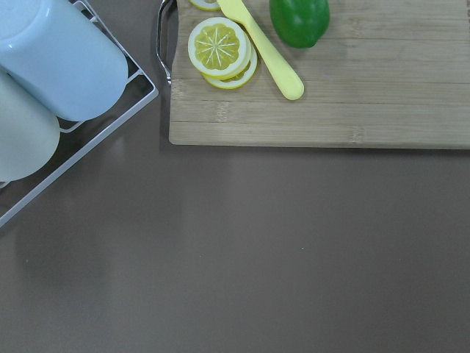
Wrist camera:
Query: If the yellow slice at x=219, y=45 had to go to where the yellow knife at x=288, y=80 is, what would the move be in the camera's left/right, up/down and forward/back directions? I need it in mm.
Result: 67 mm right, 33 mm down and 1 mm forward
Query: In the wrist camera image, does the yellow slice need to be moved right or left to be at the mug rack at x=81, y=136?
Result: left
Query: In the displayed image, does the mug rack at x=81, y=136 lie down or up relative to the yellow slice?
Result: down
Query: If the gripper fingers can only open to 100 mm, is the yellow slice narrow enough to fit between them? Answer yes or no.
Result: yes
